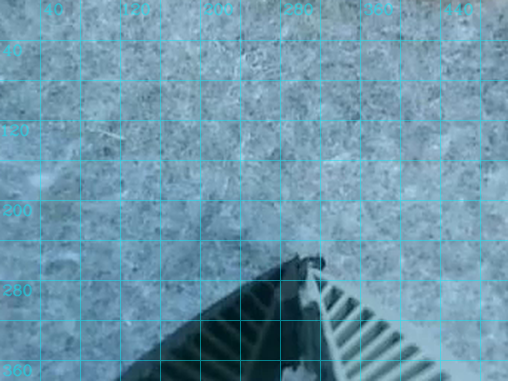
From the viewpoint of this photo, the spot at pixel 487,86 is 133 mm away.
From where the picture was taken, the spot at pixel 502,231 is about 130 mm away.
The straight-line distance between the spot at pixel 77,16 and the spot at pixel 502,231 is 102 mm.
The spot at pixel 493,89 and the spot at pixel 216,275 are 69 mm apart.
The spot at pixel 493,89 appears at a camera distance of 133 mm.
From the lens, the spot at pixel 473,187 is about 132 mm away.
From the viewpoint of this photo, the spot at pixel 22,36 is 154 mm away.
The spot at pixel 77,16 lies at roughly 151 mm from the camera.
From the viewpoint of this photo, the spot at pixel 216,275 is 142 mm away.
